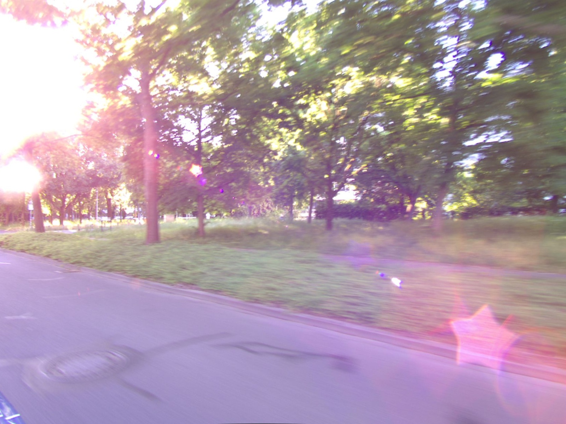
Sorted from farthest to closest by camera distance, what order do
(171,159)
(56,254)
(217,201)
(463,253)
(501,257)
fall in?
(217,201), (171,159), (56,254), (463,253), (501,257)

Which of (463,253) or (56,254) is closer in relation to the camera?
(463,253)

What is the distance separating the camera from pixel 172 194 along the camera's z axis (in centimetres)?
1789

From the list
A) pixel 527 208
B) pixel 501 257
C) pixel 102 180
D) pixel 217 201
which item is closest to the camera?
pixel 501 257

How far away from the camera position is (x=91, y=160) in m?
36.4

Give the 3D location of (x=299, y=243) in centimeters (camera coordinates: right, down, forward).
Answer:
(60, 118, 1358)

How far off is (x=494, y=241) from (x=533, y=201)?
61.7 ft

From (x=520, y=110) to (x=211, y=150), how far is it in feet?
51.5

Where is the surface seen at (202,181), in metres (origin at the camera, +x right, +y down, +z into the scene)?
(-4.06, -1.51, 17.50)

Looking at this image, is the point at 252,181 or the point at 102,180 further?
the point at 102,180

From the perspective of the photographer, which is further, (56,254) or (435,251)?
(56,254)

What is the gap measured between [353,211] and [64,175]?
30244 millimetres

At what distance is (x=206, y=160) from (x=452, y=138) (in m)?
12.7

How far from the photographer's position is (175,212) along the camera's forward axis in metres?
21.1

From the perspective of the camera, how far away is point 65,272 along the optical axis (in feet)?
35.0

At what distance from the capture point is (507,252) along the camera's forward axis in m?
9.46

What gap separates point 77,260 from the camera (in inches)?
432

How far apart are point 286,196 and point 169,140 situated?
31.7 ft

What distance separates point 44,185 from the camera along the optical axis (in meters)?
33.0

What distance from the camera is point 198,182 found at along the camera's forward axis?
708 inches

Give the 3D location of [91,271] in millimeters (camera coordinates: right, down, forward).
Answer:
(-5512, 1665, 9851)

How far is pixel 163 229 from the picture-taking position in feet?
79.0

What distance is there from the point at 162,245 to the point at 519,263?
9438 millimetres
